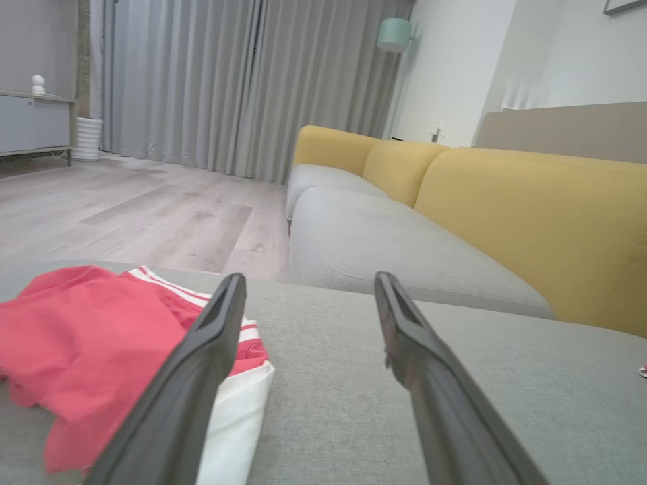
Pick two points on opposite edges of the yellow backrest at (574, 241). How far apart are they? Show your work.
Physical size ~ 39.8 cm
Edges: (555, 313), (596, 160)
Size in pixels = sqrt((596 - 555)**2 + (313 - 160)**2) = 158 px
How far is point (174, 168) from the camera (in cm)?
327.1
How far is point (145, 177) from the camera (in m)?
2.658
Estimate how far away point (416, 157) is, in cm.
180.8
